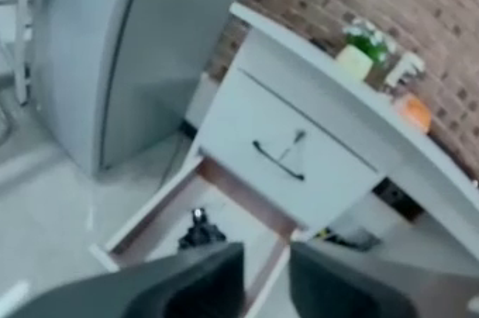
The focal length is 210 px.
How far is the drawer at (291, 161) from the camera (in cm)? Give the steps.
Real size: about 31.4 cm
Edge pixels: (213, 104), (350, 205)
Size in pixels = sqrt((350 - 213)^2 + (205 - 104)^2) = 170 px
Distance = focal length * real size / size in pixels = 210 * 31.4 / 170 = 38.8 cm
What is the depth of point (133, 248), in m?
0.395
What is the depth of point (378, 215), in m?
0.794
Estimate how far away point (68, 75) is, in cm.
47.2
